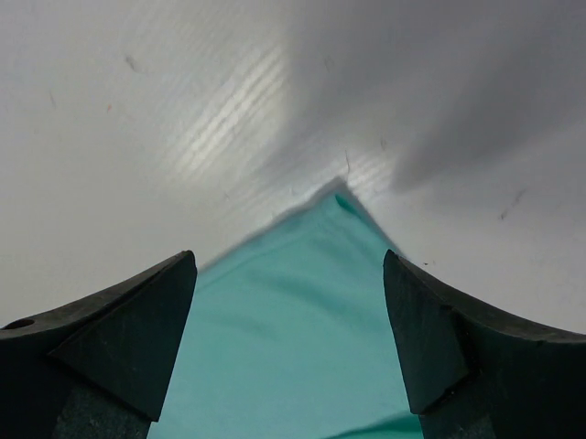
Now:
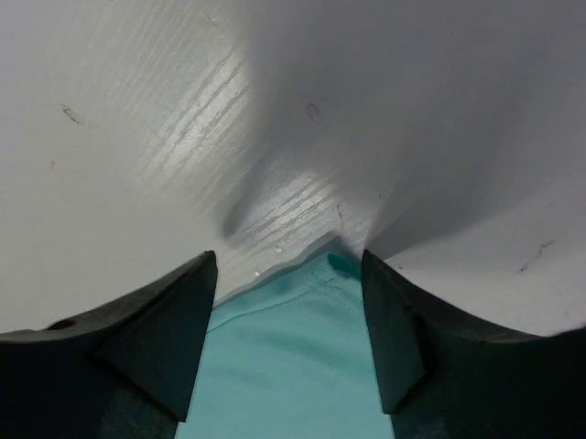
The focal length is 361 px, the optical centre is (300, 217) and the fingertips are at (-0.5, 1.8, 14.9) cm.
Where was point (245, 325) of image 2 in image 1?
[258, 267]
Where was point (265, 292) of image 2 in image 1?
[278, 234]
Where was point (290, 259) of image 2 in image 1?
[301, 201]
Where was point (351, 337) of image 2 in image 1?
[352, 281]
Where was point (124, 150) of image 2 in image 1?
[171, 96]
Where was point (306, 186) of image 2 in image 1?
[318, 133]
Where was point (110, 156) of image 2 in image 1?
[159, 102]
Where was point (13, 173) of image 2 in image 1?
[75, 116]
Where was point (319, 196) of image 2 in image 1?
[329, 142]
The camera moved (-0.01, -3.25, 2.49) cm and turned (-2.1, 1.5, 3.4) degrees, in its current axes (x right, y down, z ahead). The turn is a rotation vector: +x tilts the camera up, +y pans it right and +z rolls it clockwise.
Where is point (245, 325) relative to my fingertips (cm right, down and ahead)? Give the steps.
Match in image 1: (258, 267)
Lens distortion: small
With the camera's turn undone = (258, 267) rotated by (2.1, -1.5, -3.4) degrees = (251, 256)
Parallax in y = 256 − 325 = -69 px
Pixels from centre = 256 − 217 = 39 px
Depth = (focal length × move down − pixels from centre × move ahead) / parallax = (361 × (-3.25) − 39 × 2.49) / (-69) = (-1173.25 − 97.11) / (-69) = -1270.36 / (-69) = 18.4 cm
Right of the camera = (x − centre x) × depth / focal length = (245 − 300) × 18.4 / 361 = -2.8 cm
Down from the camera = (y − centre y) × depth / focal length = (325 − 217) × 18.4 / 361 = 5.5 cm
From the fingertips = (right, down, depth) − fingertips = (-2.8, 5.5, 18.4) − (-0.5, 1.8, 14.9) = (-2.3, 3.7, 3.5) cm
Would closing now pinch that exact spot? no
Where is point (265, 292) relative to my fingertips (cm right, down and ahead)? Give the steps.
Match in image 1: (278, 234)
Lens distortion: small
With the camera's turn undone = (278, 234) rotated by (2.1, -1.5, -3.4) degrees = (269, 222)
Parallax in y = 222 − 292 = -70 px
Pixels from centre = 222 − 217 = 5 px
Depth = (focal length × move down − pixels from centre × move ahead) / parallax = (361 × (-3.25) − 5 × 2.49) / (-70) = (-1173.25 − 12.45) / (-70) = -1185.7 / (-70) = 16.9 cm
Right of the camera = (x − centre x) × depth / focal length = (265 − 300) × 16.9 / 361 = -1.6 cm
Down from the camera = (y − centre y) × depth / focal length = (292 − 217) × 16.9 / 361 = 3.5 cm
From the fingertips = (right, down, depth) − fingertips = (-1.6, 3.5, 16.9) − (-0.5, 1.8, 14.9) = (-1.1, 1.7, 2.0) cm
Would closing now pinch that exact spot? no
